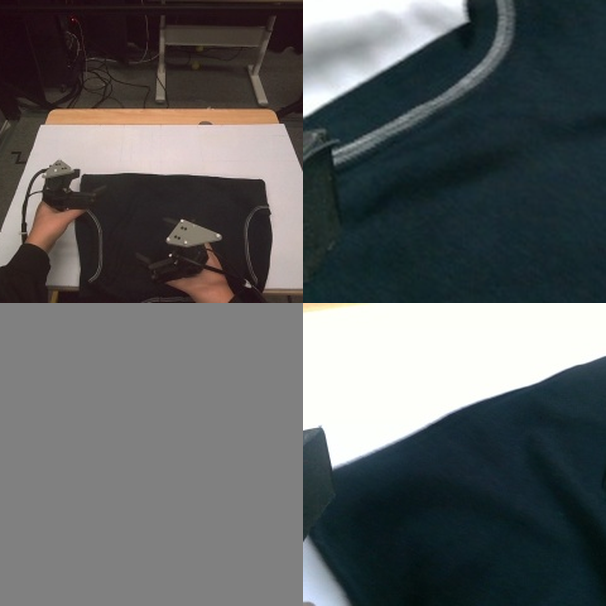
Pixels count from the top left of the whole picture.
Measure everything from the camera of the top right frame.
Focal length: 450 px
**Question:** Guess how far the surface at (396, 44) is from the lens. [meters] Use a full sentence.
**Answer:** The surface at (396, 44) lies at roughly 0.295 m from the camera.

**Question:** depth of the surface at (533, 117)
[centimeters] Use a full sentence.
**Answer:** Relative to the camera, the surface at (533, 117) sits at a depth of 21.9 cm.

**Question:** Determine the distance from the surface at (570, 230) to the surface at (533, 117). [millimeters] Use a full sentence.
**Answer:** The real-world distance between the surface at (570, 230) and the surface at (533, 117) is approximately 67 mm.

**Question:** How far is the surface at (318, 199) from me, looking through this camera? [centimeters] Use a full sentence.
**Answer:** The surface at (318, 199) has a depth from the camera of 9.0 cm.

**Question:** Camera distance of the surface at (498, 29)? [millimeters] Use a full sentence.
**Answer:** From the viewpoint of this photo, the surface at (498, 29) is 270 mm away.

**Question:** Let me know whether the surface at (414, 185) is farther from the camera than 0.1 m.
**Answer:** Yes.

